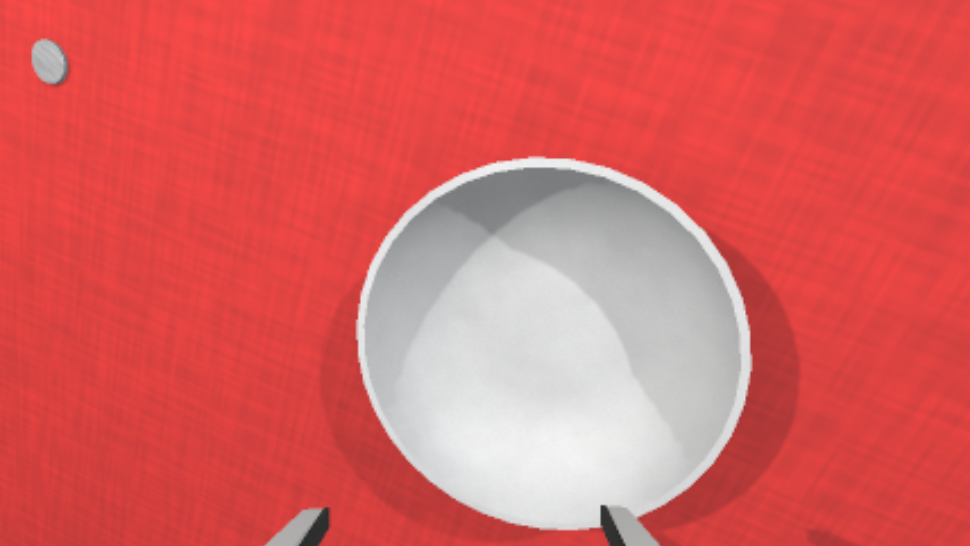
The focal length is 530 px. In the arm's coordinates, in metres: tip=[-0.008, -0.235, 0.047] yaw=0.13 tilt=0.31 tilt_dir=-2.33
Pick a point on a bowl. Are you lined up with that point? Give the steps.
Bowl: pixel (554, 343)
Going straight down, the gripper lands at: (537, 351)
Offset right in the image ≈ 0.007 m
Offset up in the image ≈ 0.004 m
Image right, in the arm's axes = (cos(yaw), sin(yaw)) = (cos(0.13), sin(0.13)) = (0.992, 0.130)
Image up, in the arm's axes = (-sin(yaw), cos(yaw)) = (-0.130, 0.992)
Move = offset right · image right + offset up · image up = 0.007 · (0.992, 0.130) + 0.004 · (-0.130, 0.992) = (0.006, 0.005) m
Goal = tip + move = (-0.008, -0.235) + (0.006, 0.005) = (-0.002, -0.230) m
Distance to move = √(0.006² + 0.005²) = 0.008 m
Lined up (within 0.02 m)? 0.008 < 0.02, so yes
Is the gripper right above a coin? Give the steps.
Coin: pixel (48, 62)
Going straight down, the gripper lands at: (537, 351)
Offset right in the image ≈ -0.226 m
Offset up in the image ≈ 0.121 m
Image right, in the arm's axes = (cos(yaw), sin(yaw)) = (cos(0.13), sin(0.13)) = (0.992, 0.130)
Image up, in the arm's axes = (-sin(yaw), cos(yaw)) = (-0.130, 0.992)
Move = offset right · image right + offset up · image up = -0.226 · (0.992, 0.130) + 0.121 · (-0.130, 0.992) = (-0.240, 0.091) m
Goal = tip + move = (-0.008, -0.235) + (-0.240, 0.091) = (-0.248, -0.144) m
Distance to move = √((-0.240)² + 0.091²) = 0.257 m
Lined up (within 0.02 m)? 0.257 ≥ 0.02, so no
